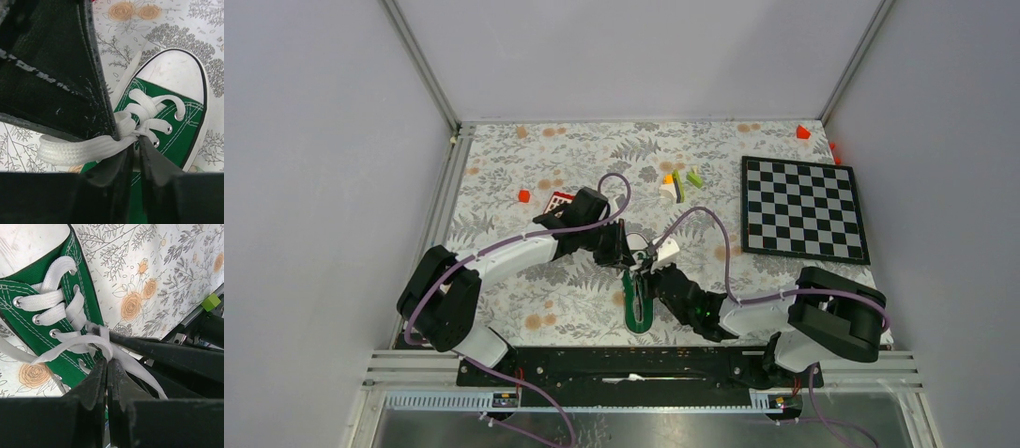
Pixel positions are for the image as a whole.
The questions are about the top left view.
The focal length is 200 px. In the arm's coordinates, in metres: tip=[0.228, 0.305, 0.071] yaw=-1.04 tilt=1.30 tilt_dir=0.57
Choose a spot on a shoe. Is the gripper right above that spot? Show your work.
Shoe: at (180, 130)
Going straight down, the gripper lands at: (135, 139)
Error right in the image ≈ 0.035 m
Error up in the image ≈ 0.016 m
Image right, in the arm's axes = (cos(yaw), sin(yaw)) = (cos(-1.04), sin(-1.04)) = (0.506, -0.862)
Image up, in the arm's axes = (-sin(yaw), cos(yaw)) = (0.862, 0.506)
Move = error right · image right + error up · image up = 0.035 · (0.506, -0.862) + 0.016 · (0.862, 0.506) = (0.032, -0.022) m
Target = tip + move = (0.228, 0.305) + (0.032, -0.022) = (0.260, 0.283) m
Distance to move = √(0.032² + (-0.022)²) = 0.039 m
Lined up (within 0.02 m)? 0.039 ≥ 0.02, so no
